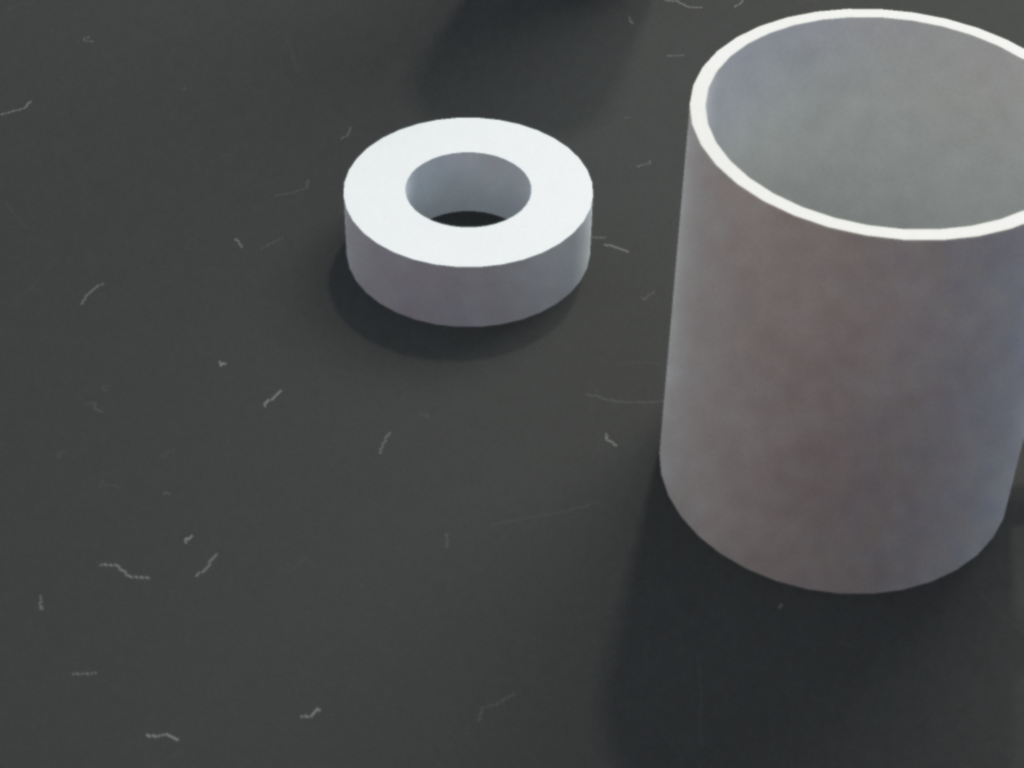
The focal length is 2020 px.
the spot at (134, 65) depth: 23 in
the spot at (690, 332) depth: 17 in
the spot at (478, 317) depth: 20 in
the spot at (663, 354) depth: 19 in
